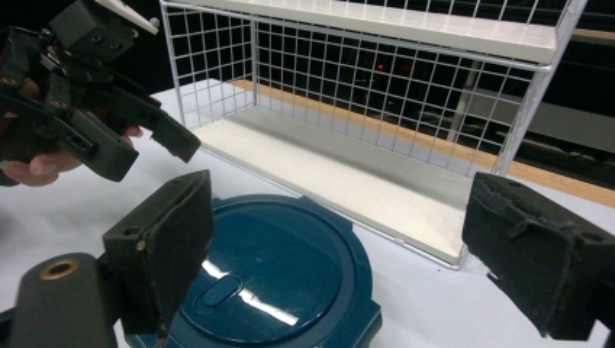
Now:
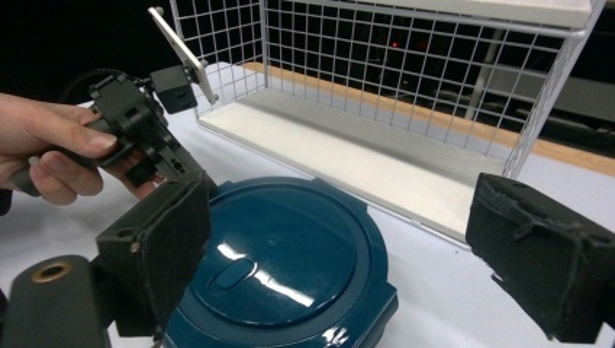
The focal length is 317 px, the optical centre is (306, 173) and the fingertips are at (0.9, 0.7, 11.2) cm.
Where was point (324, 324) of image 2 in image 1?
[308, 342]
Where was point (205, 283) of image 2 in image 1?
[191, 300]
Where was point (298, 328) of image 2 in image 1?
[282, 346]
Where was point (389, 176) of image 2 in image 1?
[374, 195]
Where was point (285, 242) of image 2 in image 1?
[271, 260]
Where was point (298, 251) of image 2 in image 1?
[284, 269]
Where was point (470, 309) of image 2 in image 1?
[452, 327]
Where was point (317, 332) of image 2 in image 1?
out of view
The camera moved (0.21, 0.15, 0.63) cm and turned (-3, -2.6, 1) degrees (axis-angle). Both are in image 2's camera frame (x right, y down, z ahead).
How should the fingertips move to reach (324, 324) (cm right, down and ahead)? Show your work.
In image 1: (308, 342)
Lens distortion: small
Without the rotation = (308, 342) rotated by (3, 2.6, -1) degrees = (325, 321)
Disparity in y = 321 − 324 = -3 px, too small to triangulate
Estimated depth ≈ 16.5 cm
Right of the camera = (x − centre x) × depth / focal length = (324 − 306) × 16.5 / 317 = 0.9 cm
Down from the camera = (y − centre y) × depth / focal length = (324 − 173) × 16.5 / 317 = 7.9 cm
Offset = (right, down, depth) − fingertips = (0.9, 7.9, 16.5) − (0.9, 0.7, 11.2) = (0.0, 7.2, 5.3) cm
Between the fingers? no
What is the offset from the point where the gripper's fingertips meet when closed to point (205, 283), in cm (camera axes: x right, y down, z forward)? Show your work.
In image 1: (191, 300)
Lens distortion: small
Without the rotation = (191, 300) rotated by (3, 2.6, -1) degrees = (211, 281)
Disparity in x = 211 − 205 = 6 px, too small to triangulate
Estimated depth ≈ 18.3 cm
Right of the camera = (x − centre x) × depth / focal length = (205 − 306) × 18.3 / 317 = -5.8 cm
Down from the camera = (y − centre y) × depth / focal length = (283 − 173) × 18.3 / 317 = 6.4 cm
Offset = (right, down, depth) − fingertips = (-5.8, 6.4, 18.3) − (0.9, 0.7, 11.2) = (-6.7, 5.7, 7.1) cm
Between the fingers? no
